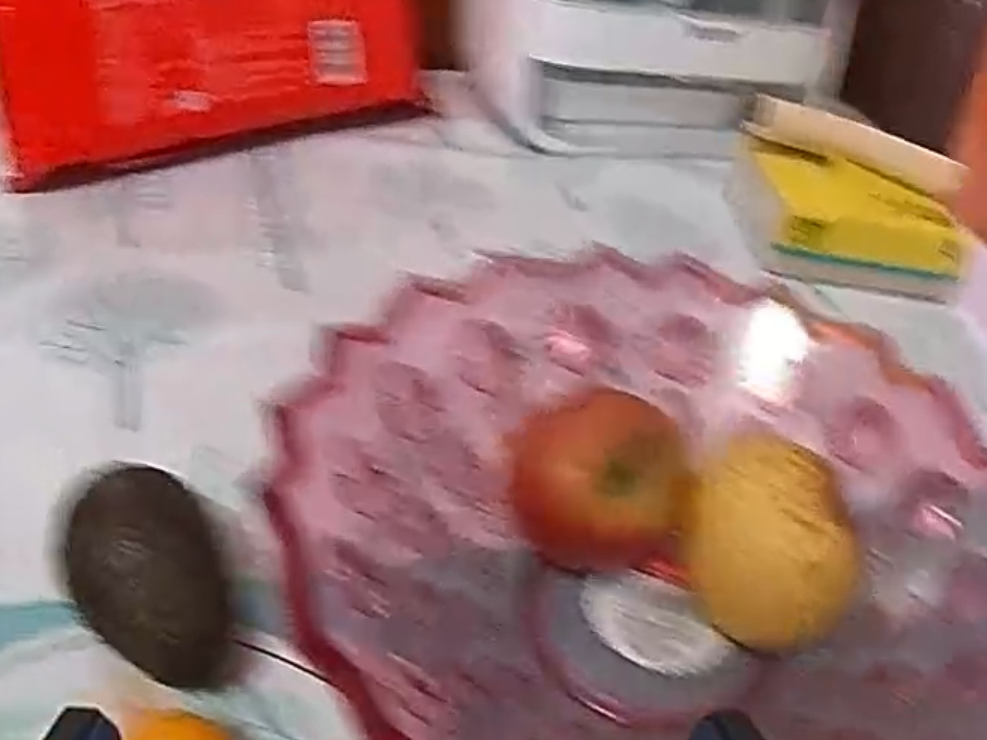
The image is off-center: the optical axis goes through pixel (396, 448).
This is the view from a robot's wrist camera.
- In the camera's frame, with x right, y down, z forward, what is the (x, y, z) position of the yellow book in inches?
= (10.3, -6.1, 18.7)
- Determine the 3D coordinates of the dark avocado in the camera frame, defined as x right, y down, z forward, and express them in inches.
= (-3.1, 1.2, 10.8)
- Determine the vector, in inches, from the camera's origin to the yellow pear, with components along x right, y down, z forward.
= (4.6, 0.9, 10.9)
